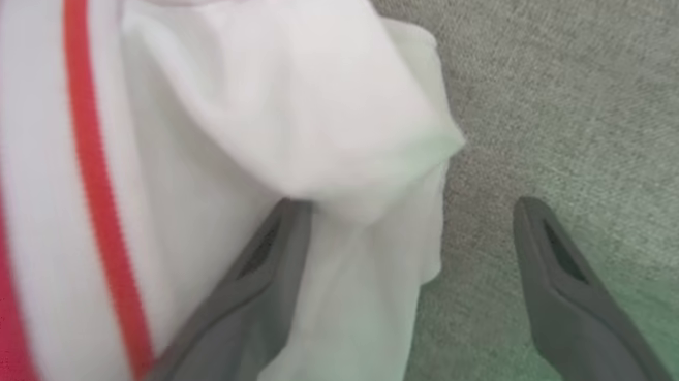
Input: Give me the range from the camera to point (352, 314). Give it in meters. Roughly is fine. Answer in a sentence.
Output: The z-distance from the camera to point (352, 314) is 0.10 meters.
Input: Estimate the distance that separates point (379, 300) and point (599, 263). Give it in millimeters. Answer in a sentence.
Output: The distance separating point (379, 300) and point (599, 263) is roughly 46 millimeters.
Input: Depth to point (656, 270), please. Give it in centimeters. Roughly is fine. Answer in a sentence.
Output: The estimated depth of point (656, 270) from the camera is 10 centimeters.
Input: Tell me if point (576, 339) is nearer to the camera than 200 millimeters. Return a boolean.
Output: True
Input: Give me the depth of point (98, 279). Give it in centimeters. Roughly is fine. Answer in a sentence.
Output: Point (98, 279) lies at roughly 8 centimeters from the camera.
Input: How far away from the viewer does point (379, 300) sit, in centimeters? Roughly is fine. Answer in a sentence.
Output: Point (379, 300) has a depth from the camera of 10 centimeters.
